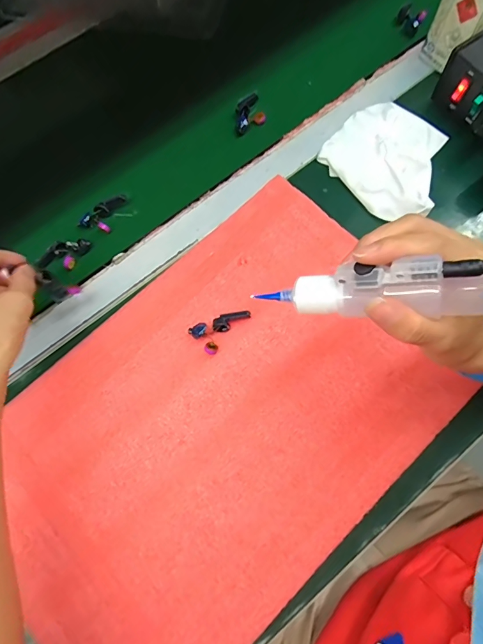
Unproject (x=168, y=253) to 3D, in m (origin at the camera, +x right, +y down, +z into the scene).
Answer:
(-0.073, -0.069, 0.399)

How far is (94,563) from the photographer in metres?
0.30

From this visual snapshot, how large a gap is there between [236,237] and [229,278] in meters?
0.04

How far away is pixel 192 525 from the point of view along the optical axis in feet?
1.02

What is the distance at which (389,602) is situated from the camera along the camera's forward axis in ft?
0.91

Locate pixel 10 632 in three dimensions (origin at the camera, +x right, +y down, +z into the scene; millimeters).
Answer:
(-129, 174, 223)

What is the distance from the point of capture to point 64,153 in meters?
0.84

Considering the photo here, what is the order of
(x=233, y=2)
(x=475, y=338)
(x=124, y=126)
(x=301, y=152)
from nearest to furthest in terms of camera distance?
(x=475, y=338) < (x=301, y=152) < (x=124, y=126) < (x=233, y=2)

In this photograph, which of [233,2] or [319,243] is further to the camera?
[233,2]

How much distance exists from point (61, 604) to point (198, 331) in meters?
0.23

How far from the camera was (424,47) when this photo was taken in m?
0.44

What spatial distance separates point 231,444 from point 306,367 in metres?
0.09

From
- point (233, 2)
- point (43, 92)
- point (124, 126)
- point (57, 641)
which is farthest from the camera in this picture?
point (233, 2)

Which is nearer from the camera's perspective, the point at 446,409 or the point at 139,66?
the point at 446,409

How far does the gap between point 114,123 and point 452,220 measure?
2.408ft

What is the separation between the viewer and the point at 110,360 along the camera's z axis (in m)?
0.36

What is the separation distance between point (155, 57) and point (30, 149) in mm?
306

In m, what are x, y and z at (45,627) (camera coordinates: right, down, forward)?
(-0.146, 0.226, 0.295)

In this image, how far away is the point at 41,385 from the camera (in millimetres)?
356

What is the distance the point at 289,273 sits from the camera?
369mm

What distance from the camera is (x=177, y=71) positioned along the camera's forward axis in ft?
2.62

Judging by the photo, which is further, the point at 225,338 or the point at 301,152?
the point at 301,152

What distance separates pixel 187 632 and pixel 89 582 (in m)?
0.08
